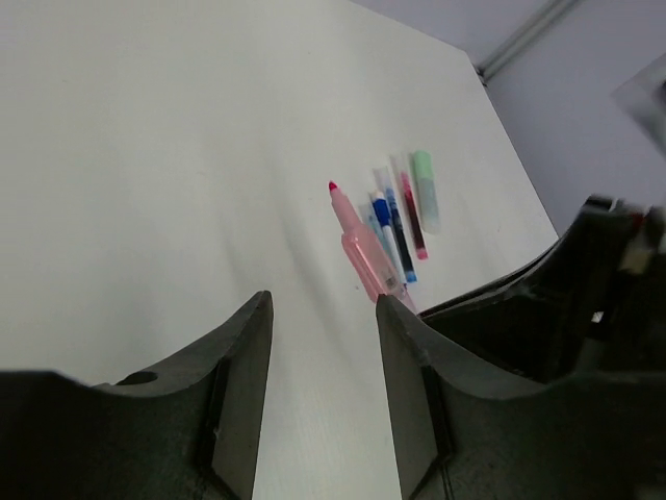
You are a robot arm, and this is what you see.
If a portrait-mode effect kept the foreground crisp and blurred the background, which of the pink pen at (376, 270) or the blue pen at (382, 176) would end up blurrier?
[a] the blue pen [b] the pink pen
[a] the blue pen
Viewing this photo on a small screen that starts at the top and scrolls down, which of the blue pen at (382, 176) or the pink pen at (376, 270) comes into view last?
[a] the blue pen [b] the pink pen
[b] the pink pen
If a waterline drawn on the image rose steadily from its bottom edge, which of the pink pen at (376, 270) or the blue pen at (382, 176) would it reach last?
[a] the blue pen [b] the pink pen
[a] the blue pen
